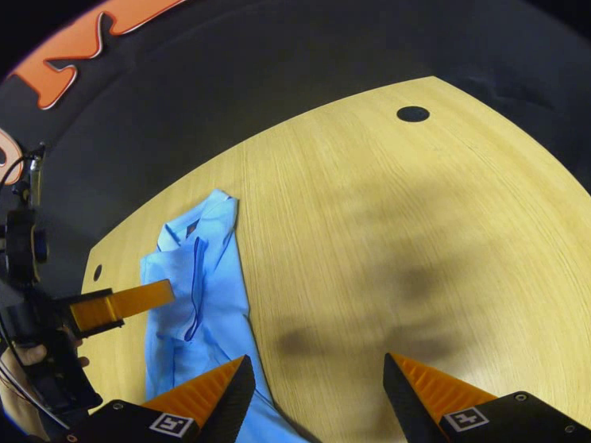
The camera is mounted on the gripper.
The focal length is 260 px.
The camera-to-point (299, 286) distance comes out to 26 cm.
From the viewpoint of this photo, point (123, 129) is 39 cm away.
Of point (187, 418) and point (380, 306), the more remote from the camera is point (380, 306).
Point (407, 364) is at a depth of 11 cm.
